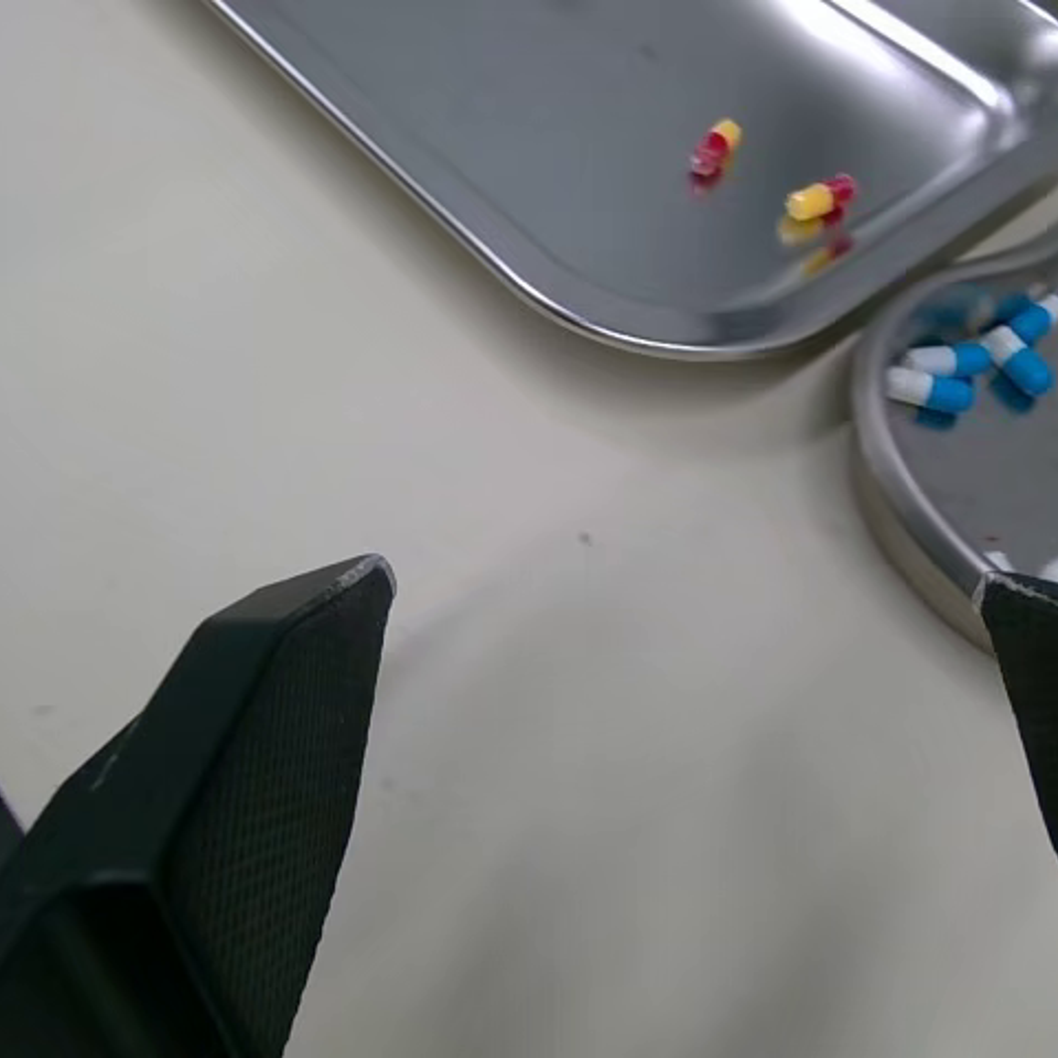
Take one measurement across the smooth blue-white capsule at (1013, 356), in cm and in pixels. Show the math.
Actual span ≈ 1.9 cm
Edges: (989, 332), (1045, 388)
Span in pixels = √((1045 - 989)² + (388 - 332)²) = 79 px
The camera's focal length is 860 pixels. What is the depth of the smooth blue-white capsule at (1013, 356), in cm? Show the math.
Depth = focal length × actual span / span in pixels = 860 × 1.9 / 79 = 20.7 cm
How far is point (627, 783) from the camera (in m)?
0.150
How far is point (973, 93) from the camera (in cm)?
26.4
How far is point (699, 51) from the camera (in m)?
0.266
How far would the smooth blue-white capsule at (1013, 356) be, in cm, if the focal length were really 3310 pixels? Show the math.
Depth = focal length × actual span / span in pixels = 3310 × 1.9 / 79 = 79.6 cm
